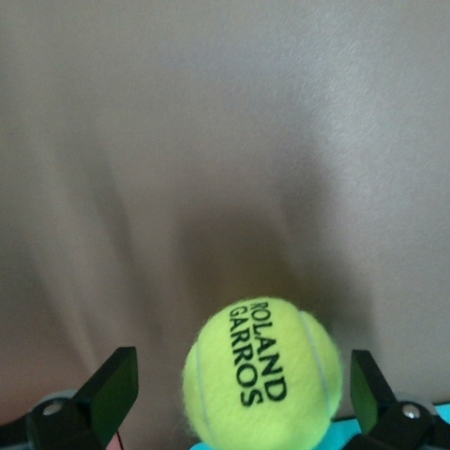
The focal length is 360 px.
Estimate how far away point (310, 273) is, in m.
0.183
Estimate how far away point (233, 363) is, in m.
0.131
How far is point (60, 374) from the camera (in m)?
0.201
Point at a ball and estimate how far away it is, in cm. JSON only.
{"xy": [262, 377], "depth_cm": 12.7}
